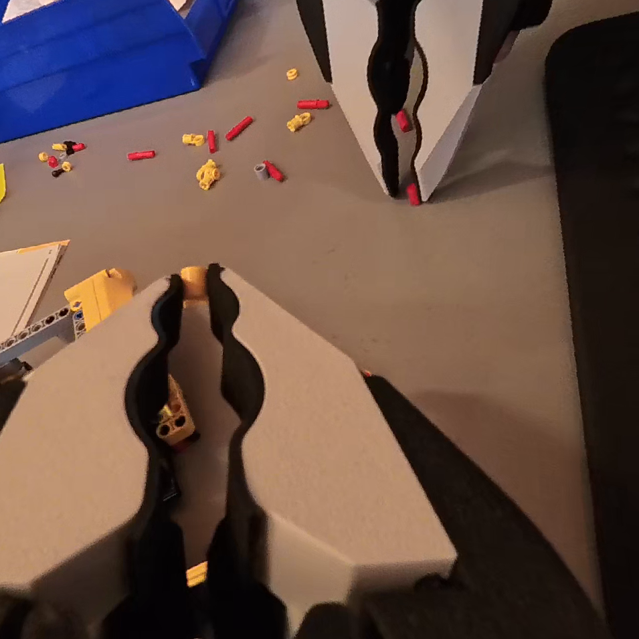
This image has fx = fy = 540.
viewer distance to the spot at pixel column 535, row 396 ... 22 centimeters.
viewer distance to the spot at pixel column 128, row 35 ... 40 centimeters.
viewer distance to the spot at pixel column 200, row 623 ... 19 centimeters.
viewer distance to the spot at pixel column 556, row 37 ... 35 centimeters.
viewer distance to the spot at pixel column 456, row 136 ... 26 centimeters.
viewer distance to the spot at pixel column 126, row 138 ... 43 centimeters.
